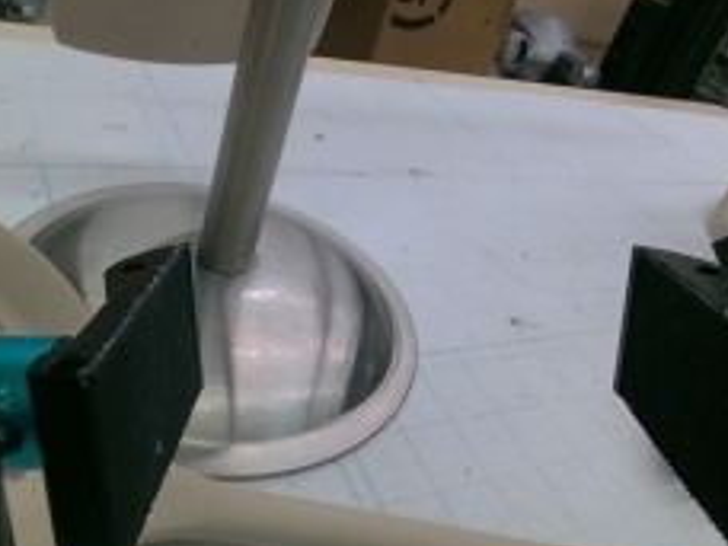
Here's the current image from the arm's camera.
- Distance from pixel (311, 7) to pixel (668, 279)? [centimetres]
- Taking depth into account, pixel (668, 279) and pixel (311, 7) are 12.9 centimetres apart.
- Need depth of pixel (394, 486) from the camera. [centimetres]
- The distance from the camera to pixel (394, 486) is 20.5 centimetres.
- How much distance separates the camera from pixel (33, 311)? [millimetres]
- Pixel (33, 311) appears at a camera distance of 184 millimetres.
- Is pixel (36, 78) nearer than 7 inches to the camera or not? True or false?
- false
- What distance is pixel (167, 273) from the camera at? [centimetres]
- The z-distance from the camera to pixel (167, 273) is 9.3 centimetres.
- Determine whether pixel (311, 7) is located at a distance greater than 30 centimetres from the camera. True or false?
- false
